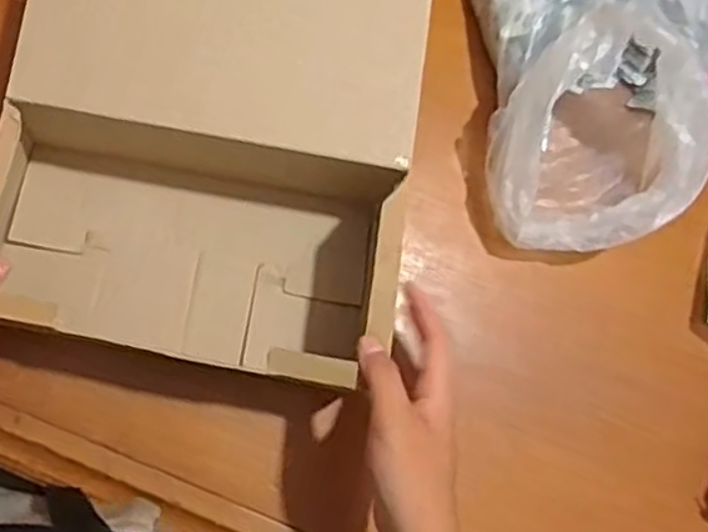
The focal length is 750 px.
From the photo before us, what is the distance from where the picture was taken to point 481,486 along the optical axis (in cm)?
58.7

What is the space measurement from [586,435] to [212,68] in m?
0.368

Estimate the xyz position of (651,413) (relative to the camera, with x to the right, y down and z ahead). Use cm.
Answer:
(19.9, 9.7, 61.0)

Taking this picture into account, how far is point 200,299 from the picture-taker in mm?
548

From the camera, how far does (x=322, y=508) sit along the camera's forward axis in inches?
21.57

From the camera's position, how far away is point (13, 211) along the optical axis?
51.7 centimetres

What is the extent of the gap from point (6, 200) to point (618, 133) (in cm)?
47.4

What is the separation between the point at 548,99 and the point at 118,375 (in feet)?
1.181

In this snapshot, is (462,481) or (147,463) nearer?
(147,463)

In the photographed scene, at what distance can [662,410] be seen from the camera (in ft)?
2.007

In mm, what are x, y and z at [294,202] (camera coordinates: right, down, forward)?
(-48, -48, 563)

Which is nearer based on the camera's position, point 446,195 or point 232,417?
point 232,417

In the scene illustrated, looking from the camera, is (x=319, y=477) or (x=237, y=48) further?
(x=319, y=477)

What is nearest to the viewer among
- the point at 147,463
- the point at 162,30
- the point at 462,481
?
the point at 162,30

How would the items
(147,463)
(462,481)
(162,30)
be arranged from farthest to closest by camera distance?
(462,481) > (147,463) > (162,30)

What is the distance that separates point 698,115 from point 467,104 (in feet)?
0.511

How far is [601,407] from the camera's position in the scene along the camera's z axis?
60.5 centimetres

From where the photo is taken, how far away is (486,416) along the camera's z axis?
592 mm

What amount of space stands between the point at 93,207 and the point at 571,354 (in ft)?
1.200

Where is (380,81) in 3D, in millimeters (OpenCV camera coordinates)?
(15, -122, 494)

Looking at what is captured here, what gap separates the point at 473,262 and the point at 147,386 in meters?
0.258

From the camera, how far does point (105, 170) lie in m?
0.544

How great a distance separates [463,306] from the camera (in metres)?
0.593
